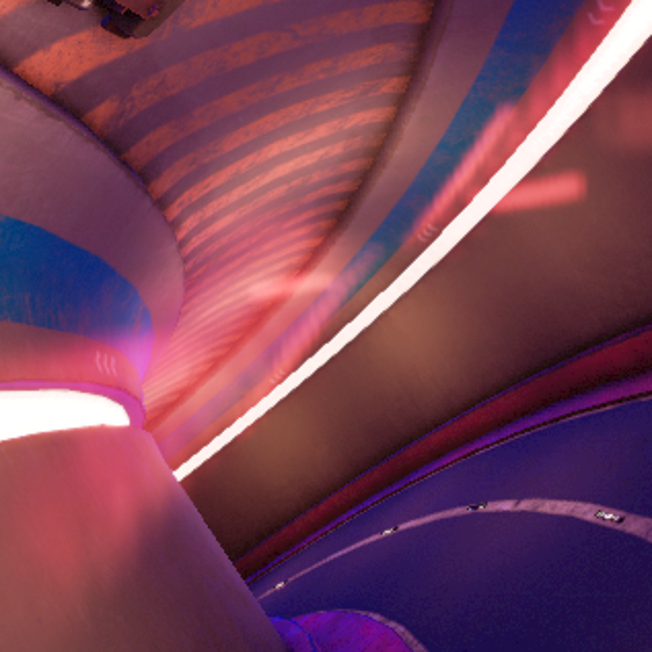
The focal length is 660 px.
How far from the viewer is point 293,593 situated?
31.3 m

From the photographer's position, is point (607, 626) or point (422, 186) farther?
point (422, 186)

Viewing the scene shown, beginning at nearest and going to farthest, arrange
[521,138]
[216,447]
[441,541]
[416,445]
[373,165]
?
[521,138] < [441,541] < [373,165] < [416,445] < [216,447]

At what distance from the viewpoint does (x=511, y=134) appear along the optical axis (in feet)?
65.8

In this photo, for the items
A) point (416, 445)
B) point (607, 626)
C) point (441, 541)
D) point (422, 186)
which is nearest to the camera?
point (607, 626)

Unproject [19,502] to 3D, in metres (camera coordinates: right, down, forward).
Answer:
(-3.89, 2.20, 9.36)

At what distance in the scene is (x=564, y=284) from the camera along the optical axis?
2319cm

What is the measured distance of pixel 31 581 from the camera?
28.5ft

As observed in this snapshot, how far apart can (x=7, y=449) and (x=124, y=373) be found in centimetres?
619

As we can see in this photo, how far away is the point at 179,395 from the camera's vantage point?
41.6m

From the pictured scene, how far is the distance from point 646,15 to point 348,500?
105ft

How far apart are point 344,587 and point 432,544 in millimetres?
5006

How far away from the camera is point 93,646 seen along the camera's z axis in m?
8.90

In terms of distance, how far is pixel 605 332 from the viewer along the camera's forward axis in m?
22.8

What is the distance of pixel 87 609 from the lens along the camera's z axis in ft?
30.3

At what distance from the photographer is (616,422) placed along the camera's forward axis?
1933cm

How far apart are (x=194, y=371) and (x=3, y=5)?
31723 millimetres

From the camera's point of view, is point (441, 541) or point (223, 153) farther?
point (441, 541)

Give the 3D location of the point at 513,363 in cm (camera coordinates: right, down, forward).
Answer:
(829, 149, 2839)

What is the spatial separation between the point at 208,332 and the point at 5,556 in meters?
25.2

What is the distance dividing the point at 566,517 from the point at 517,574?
1920mm

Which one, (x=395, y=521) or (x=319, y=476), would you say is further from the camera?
(x=319, y=476)

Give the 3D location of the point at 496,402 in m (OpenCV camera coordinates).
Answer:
(7.85, 3.28, 29.66)
